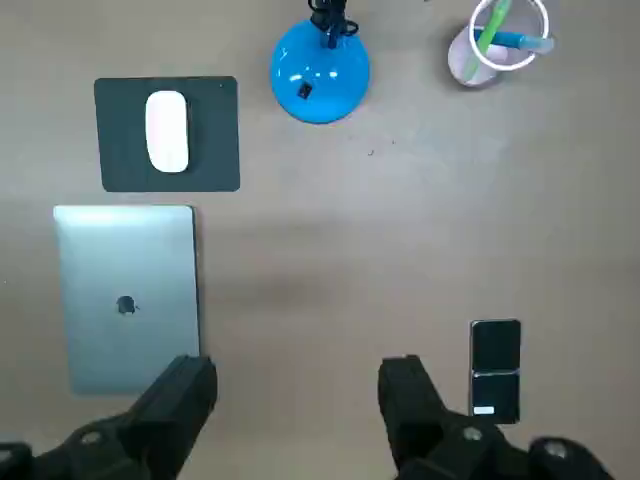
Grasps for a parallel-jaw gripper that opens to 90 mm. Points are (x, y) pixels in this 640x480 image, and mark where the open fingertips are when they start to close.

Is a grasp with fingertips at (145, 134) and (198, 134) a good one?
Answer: Yes

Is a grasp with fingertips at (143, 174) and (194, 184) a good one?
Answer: No

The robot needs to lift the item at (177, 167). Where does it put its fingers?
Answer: [[144, 116], [199, 136]]

